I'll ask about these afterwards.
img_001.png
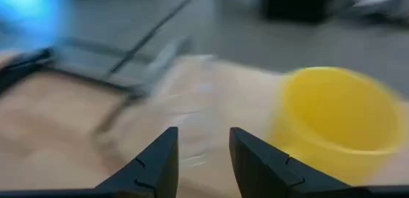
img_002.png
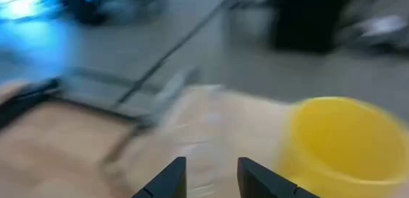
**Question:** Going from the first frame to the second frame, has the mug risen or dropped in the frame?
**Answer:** dropped

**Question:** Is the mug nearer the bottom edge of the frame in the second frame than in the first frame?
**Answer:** yes

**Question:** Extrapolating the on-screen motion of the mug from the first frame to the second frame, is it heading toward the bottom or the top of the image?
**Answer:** the bottom

